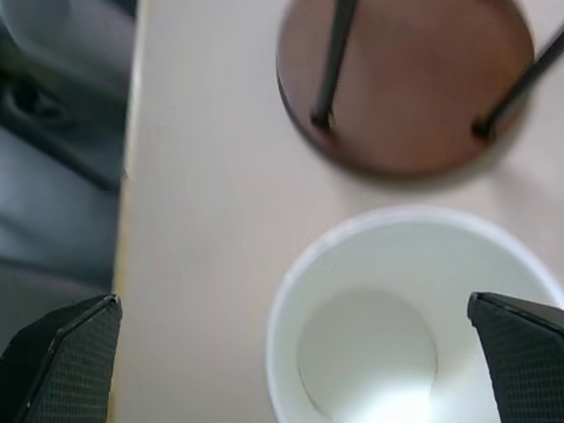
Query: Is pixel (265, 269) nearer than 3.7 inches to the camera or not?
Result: Nope
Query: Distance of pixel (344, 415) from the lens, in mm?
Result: Looks like 199 millimetres.
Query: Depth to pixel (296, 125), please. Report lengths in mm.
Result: Close to 228 millimetres.
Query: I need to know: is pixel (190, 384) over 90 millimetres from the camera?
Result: Yep
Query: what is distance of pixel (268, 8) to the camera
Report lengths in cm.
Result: It's roughly 24.6 centimetres from the lens.
